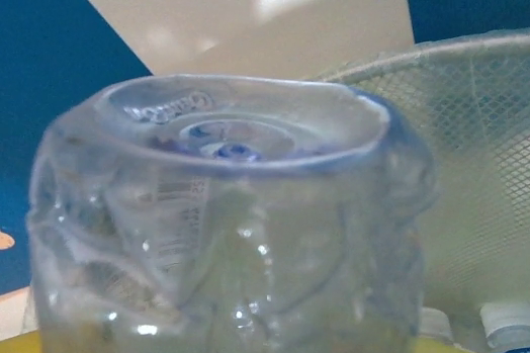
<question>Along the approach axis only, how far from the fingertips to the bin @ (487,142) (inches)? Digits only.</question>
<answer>3.0</answer>
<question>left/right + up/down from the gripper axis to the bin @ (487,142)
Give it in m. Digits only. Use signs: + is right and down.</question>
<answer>0.102, -0.021</answer>
